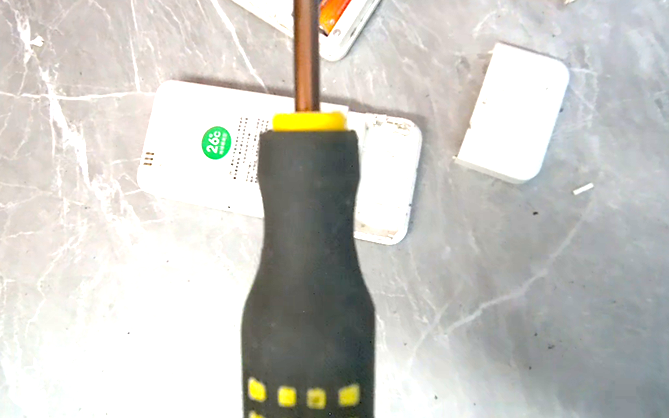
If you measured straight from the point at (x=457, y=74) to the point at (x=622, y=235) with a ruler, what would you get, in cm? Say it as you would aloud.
Ten centimetres.

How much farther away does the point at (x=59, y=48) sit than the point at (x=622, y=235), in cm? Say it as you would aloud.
Four centimetres.

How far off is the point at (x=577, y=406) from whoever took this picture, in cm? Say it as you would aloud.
Nineteen centimetres.

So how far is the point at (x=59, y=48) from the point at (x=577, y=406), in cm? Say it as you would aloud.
Thirty centimetres.

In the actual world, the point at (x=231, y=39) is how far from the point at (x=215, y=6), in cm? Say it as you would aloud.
Two centimetres.

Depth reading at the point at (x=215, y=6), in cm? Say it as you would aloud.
Twenty-three centimetres.

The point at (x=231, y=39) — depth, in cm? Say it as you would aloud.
Twenty-two centimetres.

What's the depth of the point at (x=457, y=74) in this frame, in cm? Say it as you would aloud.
Twenty-one centimetres.

